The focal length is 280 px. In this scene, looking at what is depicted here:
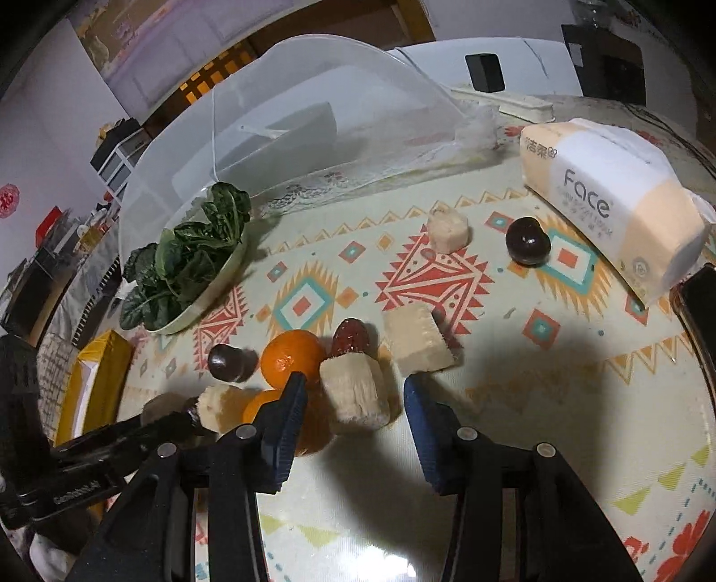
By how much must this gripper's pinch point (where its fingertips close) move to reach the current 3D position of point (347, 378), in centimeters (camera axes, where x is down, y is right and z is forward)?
(-0.7, -0.4, -1.3)

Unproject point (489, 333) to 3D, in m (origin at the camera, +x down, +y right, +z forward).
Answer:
(0.013, 0.070, 0.129)

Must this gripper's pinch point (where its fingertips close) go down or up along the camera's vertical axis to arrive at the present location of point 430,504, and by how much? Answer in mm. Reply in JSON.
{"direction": "down", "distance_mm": 48}

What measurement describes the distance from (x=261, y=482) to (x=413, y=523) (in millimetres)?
74

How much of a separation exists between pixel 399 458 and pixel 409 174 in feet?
0.753

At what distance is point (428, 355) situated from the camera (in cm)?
11.8

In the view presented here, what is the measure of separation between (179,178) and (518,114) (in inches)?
22.13

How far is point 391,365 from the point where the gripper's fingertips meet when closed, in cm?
2.4

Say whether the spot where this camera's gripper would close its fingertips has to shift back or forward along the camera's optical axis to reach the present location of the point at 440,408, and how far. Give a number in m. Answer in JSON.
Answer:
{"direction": "back", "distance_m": 0.040}

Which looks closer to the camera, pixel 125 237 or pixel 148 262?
pixel 148 262

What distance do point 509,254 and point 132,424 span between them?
0.972 ft

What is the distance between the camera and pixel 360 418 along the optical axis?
10.9 centimetres

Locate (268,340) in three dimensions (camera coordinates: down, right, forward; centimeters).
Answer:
(2.2, -6.0, 18.8)

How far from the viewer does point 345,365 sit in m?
0.121

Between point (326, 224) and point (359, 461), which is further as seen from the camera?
point (326, 224)

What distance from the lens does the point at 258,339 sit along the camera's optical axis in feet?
0.631

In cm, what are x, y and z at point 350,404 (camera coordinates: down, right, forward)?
(3.9, -0.1, 11.0)

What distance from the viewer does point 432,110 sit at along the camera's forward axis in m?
0.190

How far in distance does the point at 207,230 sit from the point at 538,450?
0.947 ft

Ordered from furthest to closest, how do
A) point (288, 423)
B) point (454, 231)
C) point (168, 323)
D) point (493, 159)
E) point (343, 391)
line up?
1. point (168, 323)
2. point (493, 159)
3. point (454, 231)
4. point (343, 391)
5. point (288, 423)

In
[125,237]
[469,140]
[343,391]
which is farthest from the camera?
[125,237]

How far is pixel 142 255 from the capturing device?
0.784ft

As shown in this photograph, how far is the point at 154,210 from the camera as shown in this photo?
398mm

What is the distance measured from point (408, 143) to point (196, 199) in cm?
44.2

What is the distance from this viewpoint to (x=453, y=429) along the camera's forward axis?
0.254 ft

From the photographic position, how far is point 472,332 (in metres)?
0.134

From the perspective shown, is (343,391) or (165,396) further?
(165,396)
